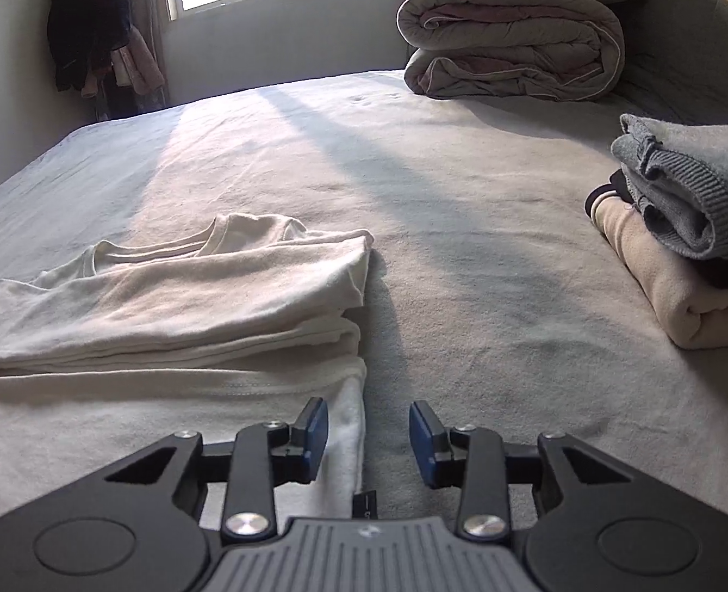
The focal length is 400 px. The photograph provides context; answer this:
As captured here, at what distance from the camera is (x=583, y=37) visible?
2.050 ft

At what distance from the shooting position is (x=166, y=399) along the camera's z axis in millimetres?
192

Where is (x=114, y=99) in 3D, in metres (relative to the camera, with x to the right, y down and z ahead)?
(-1.542, -1.232, 1.940)

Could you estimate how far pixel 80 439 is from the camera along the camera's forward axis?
0.564ft

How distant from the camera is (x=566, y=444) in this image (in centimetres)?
8.1

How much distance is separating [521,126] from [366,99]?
0.379 m

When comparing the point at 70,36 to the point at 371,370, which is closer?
the point at 371,370

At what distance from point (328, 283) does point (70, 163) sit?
1.080m

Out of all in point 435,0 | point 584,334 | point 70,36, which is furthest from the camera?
point 70,36

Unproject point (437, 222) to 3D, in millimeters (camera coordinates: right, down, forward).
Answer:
(59, -59, 318)

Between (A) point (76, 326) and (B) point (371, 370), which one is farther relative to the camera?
(A) point (76, 326)

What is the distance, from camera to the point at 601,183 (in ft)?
1.161

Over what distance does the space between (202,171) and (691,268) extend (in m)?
0.562

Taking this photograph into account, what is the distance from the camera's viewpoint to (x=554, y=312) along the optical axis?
8.83 inches

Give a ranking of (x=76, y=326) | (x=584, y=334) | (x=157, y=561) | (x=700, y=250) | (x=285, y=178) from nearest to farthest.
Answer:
1. (x=157, y=561)
2. (x=700, y=250)
3. (x=584, y=334)
4. (x=76, y=326)
5. (x=285, y=178)

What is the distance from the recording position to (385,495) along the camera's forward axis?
14.1 cm

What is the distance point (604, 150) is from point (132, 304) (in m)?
0.540

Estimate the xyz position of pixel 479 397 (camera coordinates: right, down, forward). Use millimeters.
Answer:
(55, 48, 182)

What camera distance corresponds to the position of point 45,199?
23.92 inches

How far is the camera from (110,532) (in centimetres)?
4.7

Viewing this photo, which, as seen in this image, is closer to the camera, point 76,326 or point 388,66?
point 76,326

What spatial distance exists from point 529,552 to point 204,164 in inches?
23.88

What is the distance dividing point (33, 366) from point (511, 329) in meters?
0.320
